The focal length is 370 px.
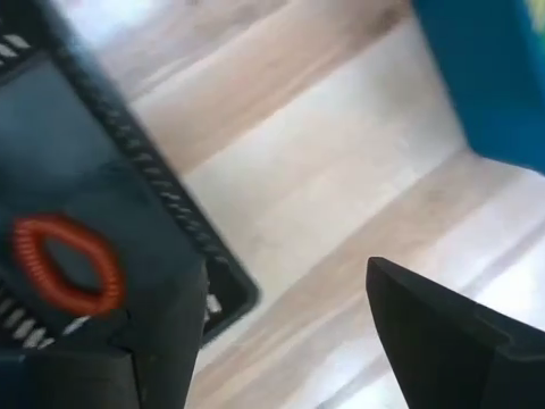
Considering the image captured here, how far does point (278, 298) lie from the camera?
0.227m

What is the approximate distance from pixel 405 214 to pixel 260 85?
12.5 cm

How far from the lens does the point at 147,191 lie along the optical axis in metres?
0.189

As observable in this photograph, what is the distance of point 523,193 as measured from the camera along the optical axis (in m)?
0.270

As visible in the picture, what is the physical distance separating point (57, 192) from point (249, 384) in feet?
0.529

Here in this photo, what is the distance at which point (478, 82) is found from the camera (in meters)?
0.207

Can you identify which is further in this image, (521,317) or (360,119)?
(521,317)

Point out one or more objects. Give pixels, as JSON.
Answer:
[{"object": "black mesh basket", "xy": [6, 170]}]

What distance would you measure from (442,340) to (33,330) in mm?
187

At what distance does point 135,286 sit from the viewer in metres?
0.197

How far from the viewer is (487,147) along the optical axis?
0.233m

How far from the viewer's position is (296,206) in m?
0.219

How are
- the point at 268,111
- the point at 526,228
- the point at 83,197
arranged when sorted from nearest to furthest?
the point at 83,197 → the point at 268,111 → the point at 526,228

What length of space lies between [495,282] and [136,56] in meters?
0.285

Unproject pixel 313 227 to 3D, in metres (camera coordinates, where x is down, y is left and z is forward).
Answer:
(0.014, -0.025, 0.225)

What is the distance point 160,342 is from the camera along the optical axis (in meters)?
0.067

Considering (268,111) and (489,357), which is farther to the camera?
(268,111)

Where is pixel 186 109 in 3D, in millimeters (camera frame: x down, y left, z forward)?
(-50, 45, 191)
